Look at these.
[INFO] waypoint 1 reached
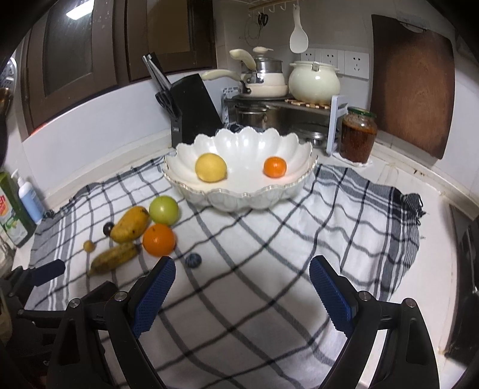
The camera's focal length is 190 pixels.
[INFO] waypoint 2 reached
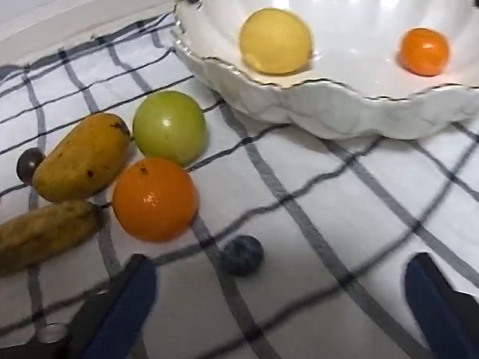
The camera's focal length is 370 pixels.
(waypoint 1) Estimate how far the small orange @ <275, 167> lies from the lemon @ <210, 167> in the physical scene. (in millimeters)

120 mm.

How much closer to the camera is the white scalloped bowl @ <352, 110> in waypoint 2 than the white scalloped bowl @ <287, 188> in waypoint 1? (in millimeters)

57 mm.

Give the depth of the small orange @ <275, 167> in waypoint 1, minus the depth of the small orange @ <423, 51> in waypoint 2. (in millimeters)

56 mm.

